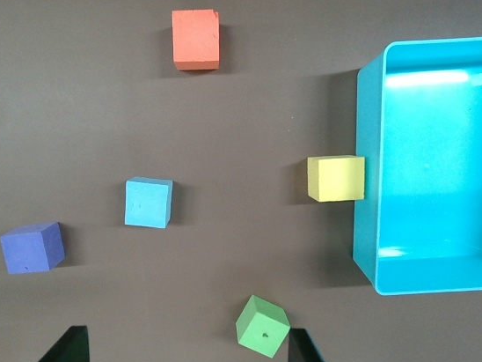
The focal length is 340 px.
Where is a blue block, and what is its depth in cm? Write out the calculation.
Position in the image: (32, 247)
Edge pixels: (28, 225), (37, 271)
Size in the image = √((37 - 28)² + (271 - 225)²) = 47 px
Physical size ≈ 7.2 cm
Depth = focal length × physical size / size in the image = 340 × 7.2 / 47 = 52.1 cm
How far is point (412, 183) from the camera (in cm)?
52.9
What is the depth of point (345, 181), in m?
0.472
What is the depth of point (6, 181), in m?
0.530
